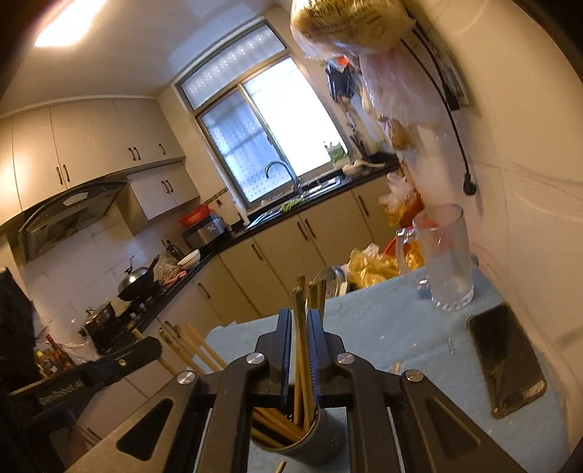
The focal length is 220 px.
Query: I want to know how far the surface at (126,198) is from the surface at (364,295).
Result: 181.8 cm
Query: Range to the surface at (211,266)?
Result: 155.4 cm
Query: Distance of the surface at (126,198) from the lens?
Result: 135.1 cm
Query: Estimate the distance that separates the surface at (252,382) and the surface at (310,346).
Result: 3.0 cm
